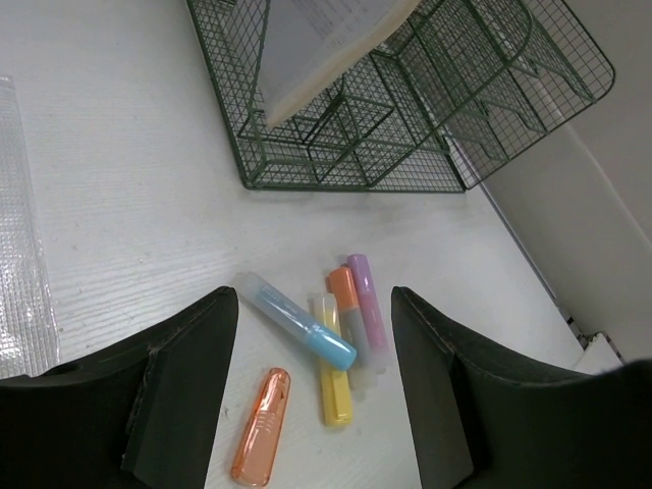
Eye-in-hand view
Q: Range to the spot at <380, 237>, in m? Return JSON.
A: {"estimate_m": 0.480}
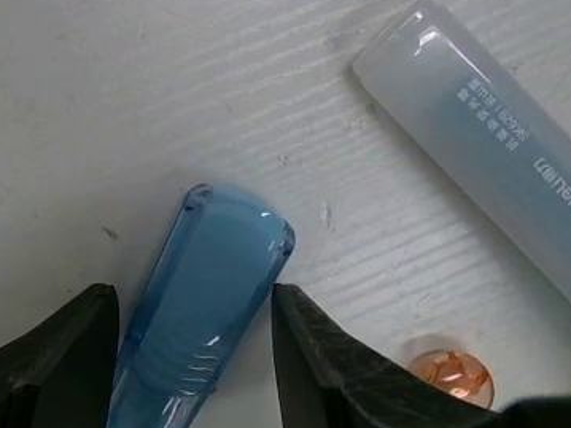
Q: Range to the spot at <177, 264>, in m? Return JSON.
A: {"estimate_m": 0.136}
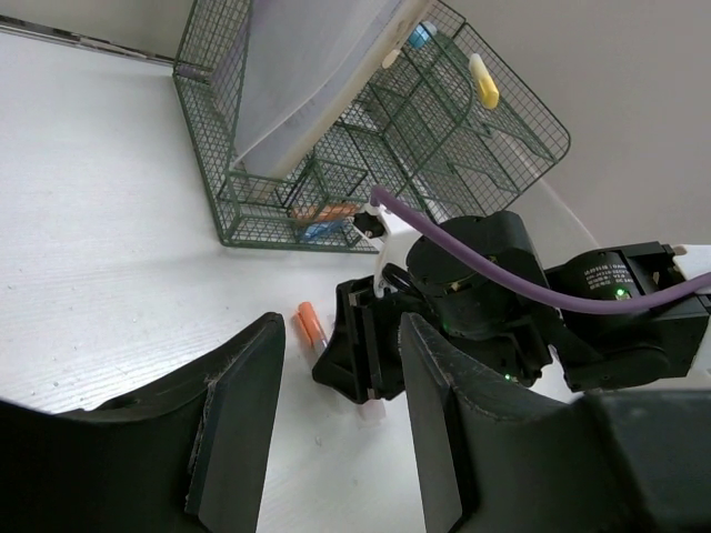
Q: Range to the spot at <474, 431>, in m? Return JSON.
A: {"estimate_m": 0.058}
